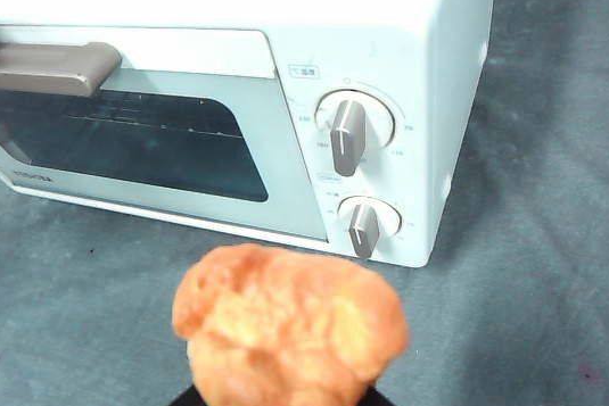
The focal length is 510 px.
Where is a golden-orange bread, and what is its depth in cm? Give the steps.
Position in the image: (289, 331)
Endpoints: (173, 308), (366, 386)
Apparent size = sqrt((366 - 173)**2 + (386 - 308)**2) = 208 px
Actual size ~ 4.2 cm
Depth = focal length * actual size / apparent size = 510 * 4.2 / 208 = 10.3 cm
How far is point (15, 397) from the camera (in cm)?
38.3
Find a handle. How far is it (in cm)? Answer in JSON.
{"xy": [26, 68], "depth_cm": 25.0}
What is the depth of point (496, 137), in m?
0.397
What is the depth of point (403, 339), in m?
0.100
